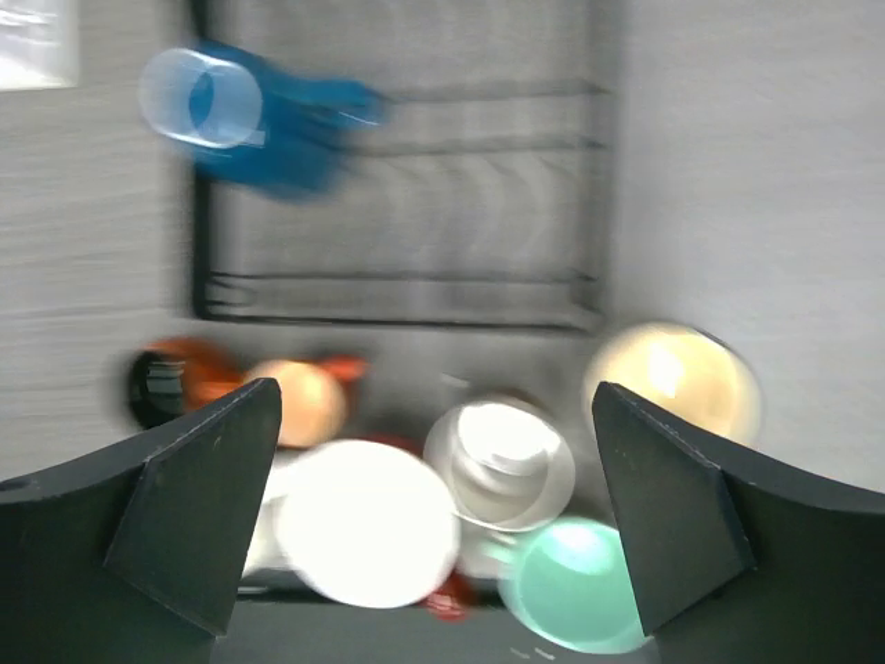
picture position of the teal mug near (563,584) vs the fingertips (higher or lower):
lower
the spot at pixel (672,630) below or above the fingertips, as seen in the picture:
below
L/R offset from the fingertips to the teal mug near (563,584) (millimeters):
right by 88
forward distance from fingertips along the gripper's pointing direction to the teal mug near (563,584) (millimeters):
27
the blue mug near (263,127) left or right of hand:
left
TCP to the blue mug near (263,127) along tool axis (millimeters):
186
